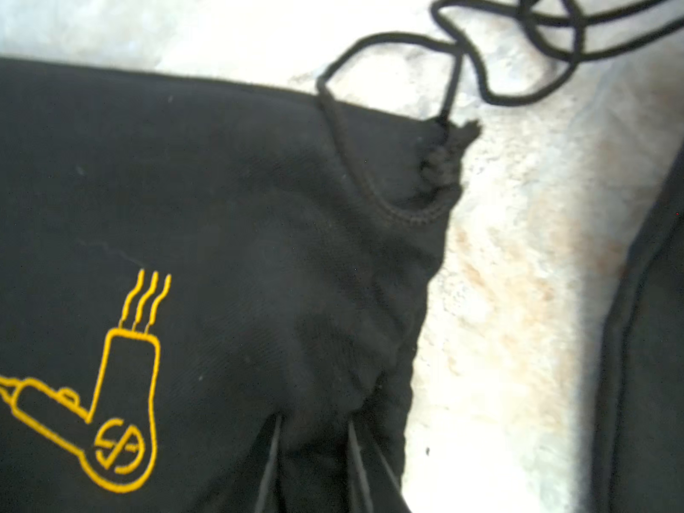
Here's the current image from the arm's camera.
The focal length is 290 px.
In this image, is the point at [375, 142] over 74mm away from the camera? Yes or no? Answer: yes
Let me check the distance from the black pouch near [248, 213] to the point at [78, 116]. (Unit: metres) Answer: 0.072m
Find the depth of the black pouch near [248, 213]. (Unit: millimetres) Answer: 98mm
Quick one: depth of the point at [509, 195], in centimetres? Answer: 10.8cm
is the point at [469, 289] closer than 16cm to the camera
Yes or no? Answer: yes
